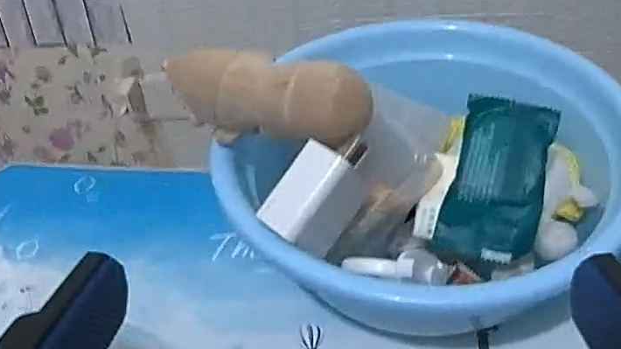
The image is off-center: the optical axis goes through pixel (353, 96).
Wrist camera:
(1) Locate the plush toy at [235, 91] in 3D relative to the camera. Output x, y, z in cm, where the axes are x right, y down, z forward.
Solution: (-5.8, -0.5, 27.1)
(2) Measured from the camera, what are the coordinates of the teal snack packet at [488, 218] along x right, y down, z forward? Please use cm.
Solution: (6.9, 5.8, 25.4)
